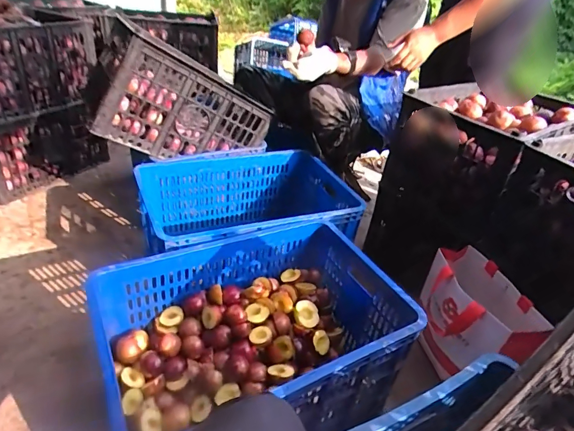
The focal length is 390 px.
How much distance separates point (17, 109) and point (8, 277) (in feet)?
1.724

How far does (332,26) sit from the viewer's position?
137.5 centimetres

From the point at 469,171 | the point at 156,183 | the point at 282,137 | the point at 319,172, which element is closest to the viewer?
the point at 469,171

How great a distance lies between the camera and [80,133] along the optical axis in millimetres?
1472

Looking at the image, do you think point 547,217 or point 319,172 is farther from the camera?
point 319,172

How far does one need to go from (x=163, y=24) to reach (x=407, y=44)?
0.892 m

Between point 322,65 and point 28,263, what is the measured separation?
1022mm

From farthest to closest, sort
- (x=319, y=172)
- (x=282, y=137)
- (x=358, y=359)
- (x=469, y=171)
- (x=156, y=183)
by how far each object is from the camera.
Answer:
(x=282, y=137) > (x=319, y=172) > (x=156, y=183) > (x=469, y=171) > (x=358, y=359)

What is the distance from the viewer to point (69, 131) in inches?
56.40

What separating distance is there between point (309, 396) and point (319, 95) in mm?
817

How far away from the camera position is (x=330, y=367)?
61.0cm

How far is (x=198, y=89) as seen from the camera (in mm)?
1214

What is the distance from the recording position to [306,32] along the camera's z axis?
115.9cm

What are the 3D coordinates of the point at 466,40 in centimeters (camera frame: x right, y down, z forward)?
(64.5, -63.1, 140.4)

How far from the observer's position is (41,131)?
4.346 ft

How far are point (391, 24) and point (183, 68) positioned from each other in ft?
2.114

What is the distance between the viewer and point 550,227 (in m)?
0.827

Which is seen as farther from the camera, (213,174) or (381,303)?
(213,174)

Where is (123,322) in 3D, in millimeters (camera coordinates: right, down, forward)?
(-344, 225, 820)

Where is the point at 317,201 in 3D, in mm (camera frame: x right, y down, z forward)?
(104, -47, 1317)

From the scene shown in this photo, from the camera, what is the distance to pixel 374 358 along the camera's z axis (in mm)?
671

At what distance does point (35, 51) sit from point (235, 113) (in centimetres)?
63.7

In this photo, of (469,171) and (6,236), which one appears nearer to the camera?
(469,171)
